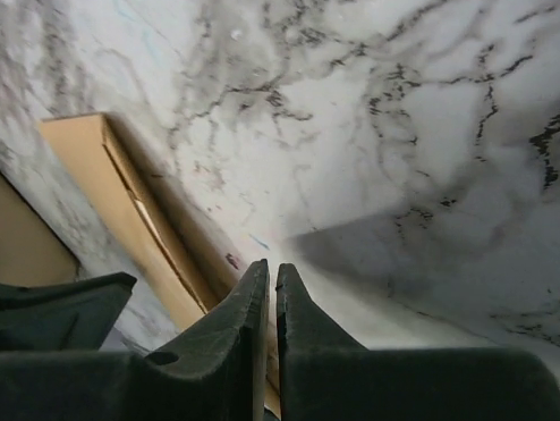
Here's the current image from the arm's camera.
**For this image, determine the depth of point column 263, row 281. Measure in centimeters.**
Maybe 12.7 cm.

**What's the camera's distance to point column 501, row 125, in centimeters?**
Depth: 7.6 cm.

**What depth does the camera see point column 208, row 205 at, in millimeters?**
Maybe 182 mm.

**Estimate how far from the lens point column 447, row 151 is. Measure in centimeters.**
8.7 cm or so.

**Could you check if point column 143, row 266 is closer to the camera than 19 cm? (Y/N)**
N.

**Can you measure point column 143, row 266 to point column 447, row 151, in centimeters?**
That's roughly 27.3 cm.

